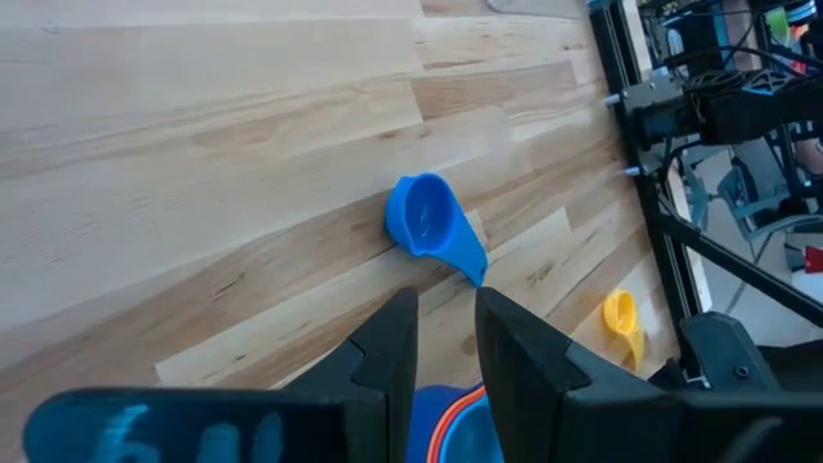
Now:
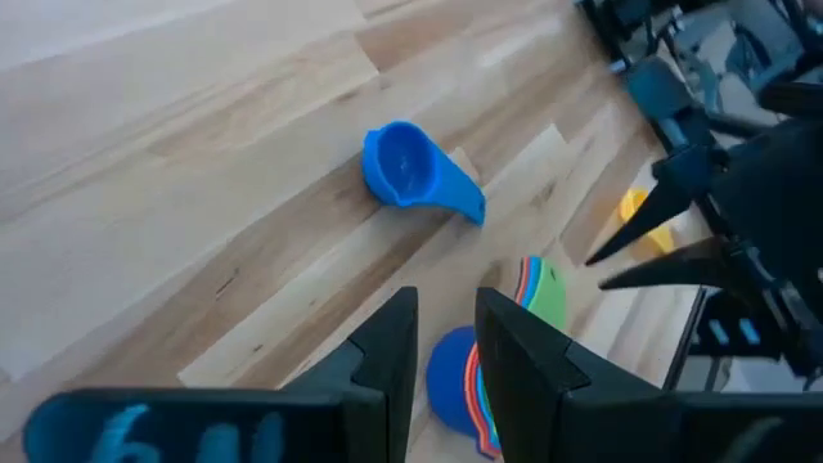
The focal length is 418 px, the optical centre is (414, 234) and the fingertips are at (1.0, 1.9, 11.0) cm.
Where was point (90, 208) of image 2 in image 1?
[119, 181]
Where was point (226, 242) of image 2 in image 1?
[241, 244]
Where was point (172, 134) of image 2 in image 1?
[218, 129]
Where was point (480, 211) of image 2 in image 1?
[480, 275]
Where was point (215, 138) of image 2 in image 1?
[257, 142]
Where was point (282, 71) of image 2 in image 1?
[337, 95]
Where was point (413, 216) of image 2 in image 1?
[419, 264]
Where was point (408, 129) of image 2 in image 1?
[438, 183]
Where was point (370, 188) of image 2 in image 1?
[388, 228]
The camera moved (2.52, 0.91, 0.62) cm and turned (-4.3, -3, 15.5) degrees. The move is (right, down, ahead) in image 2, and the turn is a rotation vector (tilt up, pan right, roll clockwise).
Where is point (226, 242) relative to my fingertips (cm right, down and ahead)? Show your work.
Match in image 1: (241, 244)
Lens distortion: small
With the camera's turn undone = (241, 244) rotated by (4.3, 3, -15.5) degrees = (271, 255)
Disparity in x = 271 - 226 = 45 px
Pixels from centre = 271 - 414 = -143 px
Depth = (focal length * move right - pixels from centre * move ahead) / disparity = (418 * 2.52 - (-143) * 0.62) / 45 = (1053.36 - (-88.66)) / 45 = 1142.02 / 45 = 25.4 cm
Right of the camera = (x - centre x) * depth / focal length = (226 - 414) * 25.4 / 418 = -11.4 cm
Down from the camera = (y - centre y) * depth / focal length = (242 - 234) * 25.4 / 418 = 0.5 cm
Offset = (right, down, depth) - fingertips = (-11.4, 0.5, 25.4) - (1.0, 1.9, 11.0) = (-12.4, -1.4, 14.4) cm
Between the fingers? no
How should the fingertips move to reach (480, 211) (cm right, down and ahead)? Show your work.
Match in image 1: (480, 275)
Lens distortion: small
With the camera's turn undone = (480, 275) rotated by (4.3, 3, -15.5) degrees = (507, 222)
Disparity in x = 507 - 480 = 27 px
Pixels from centre = 507 - 414 = 93 px
Depth = (focal length * move right - pixels from centre * move ahead) / disparity = (418 * 2.52 - 93 * 0.62) / 27 = (1053.36 - 57.66) / 27 = 995.7 / 27 = 36.9 cm
Right of the camera = (x - centre x) * depth / focal length = (480 - 414) * 36.9 / 418 = 5.8 cm
Down from the camera = (y - centre y) * depth / focal length = (211 - 234) * 36.9 / 418 = -2.0 cm
Offset = (right, down, depth) - fingertips = (5.8, -2.0, 36.9) - (1.0, 1.9, 11.0) = (4.8, -3.9, 25.9) cm
Between the fingers? no
